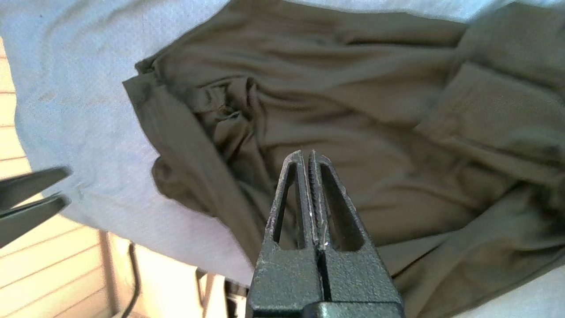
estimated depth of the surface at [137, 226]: 16 inches
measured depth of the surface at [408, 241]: 11 inches
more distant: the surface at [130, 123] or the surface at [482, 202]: The surface at [130, 123]
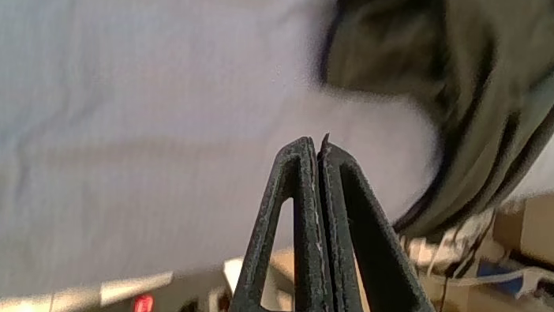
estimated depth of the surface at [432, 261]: 54 inches
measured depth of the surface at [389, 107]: 17 inches
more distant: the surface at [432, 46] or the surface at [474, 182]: The surface at [474, 182]
